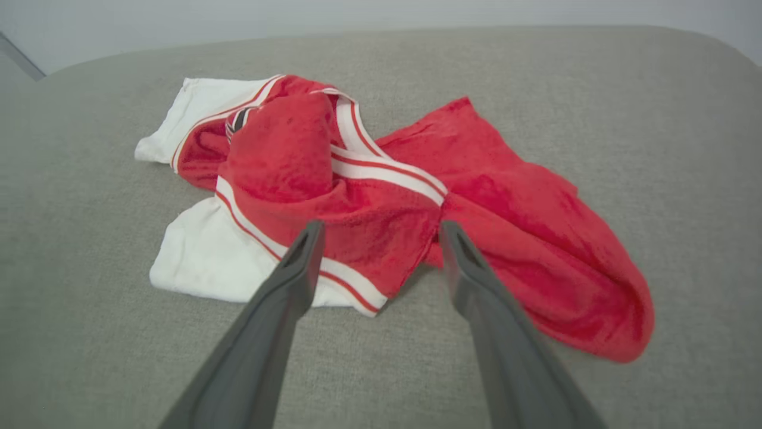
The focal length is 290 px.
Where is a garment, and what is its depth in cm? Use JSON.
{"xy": [265, 140], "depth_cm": 16.4}
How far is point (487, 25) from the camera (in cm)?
49.7
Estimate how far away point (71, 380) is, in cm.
18.2
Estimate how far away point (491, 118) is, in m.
0.245
